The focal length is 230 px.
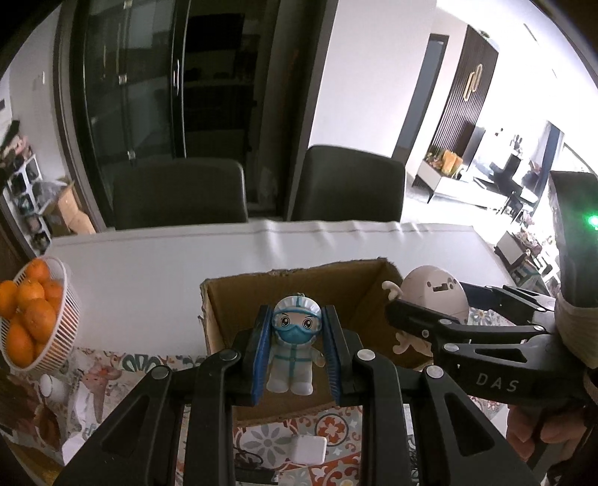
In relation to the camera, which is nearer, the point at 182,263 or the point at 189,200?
the point at 182,263

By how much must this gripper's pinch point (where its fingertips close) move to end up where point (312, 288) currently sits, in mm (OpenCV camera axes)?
(20, 8, 151)

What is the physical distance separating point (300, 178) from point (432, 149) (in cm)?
240.8

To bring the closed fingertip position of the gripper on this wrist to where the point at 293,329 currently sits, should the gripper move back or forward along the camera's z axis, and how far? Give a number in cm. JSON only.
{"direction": "back", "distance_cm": 2.7}

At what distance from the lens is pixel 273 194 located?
1.675 m

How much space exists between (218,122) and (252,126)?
5.093 feet

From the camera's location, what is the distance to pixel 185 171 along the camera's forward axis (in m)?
0.466

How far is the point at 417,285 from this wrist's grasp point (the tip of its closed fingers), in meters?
0.084

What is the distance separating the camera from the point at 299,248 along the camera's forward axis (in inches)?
19.20

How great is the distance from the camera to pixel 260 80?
1064mm

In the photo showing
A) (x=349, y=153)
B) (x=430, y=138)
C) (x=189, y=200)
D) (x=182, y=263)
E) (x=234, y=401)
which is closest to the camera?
(x=234, y=401)

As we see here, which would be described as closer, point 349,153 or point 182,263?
point 182,263

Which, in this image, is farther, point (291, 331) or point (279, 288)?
point (279, 288)

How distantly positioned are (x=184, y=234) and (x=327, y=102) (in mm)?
1041

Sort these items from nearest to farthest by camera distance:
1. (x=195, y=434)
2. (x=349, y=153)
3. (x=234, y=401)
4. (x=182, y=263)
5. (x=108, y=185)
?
(x=195, y=434) < (x=234, y=401) < (x=182, y=263) < (x=349, y=153) < (x=108, y=185)

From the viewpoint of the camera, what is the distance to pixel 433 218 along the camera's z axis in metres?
2.095

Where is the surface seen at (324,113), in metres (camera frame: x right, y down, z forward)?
(0.155, -0.766, 1.081)

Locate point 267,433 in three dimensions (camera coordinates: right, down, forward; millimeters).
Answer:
(-39, 245, 243)

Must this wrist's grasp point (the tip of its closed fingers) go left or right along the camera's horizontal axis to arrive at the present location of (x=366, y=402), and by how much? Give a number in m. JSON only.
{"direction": "right", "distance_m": 0.023}

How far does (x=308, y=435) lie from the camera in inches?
8.96

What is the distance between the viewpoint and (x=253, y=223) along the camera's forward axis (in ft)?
1.685

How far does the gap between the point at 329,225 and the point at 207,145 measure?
227.9 centimetres

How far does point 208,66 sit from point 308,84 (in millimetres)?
2030

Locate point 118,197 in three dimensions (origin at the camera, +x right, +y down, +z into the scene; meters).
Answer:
(-0.452, -0.143, 0.443)

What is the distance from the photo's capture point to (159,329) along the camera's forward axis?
0.316 m

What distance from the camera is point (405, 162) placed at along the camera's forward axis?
2686 millimetres

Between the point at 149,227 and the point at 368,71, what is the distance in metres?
1.263
